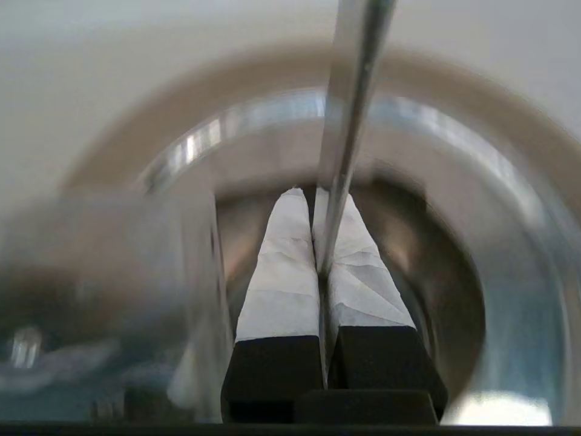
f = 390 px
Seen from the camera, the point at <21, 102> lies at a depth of 24.8 cm.
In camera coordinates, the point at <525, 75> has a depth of 23.5 cm.
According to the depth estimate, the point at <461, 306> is 19.6 cm from the camera.
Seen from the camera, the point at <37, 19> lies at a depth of 26.8 cm.
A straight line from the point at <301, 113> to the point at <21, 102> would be 18.2 cm long.
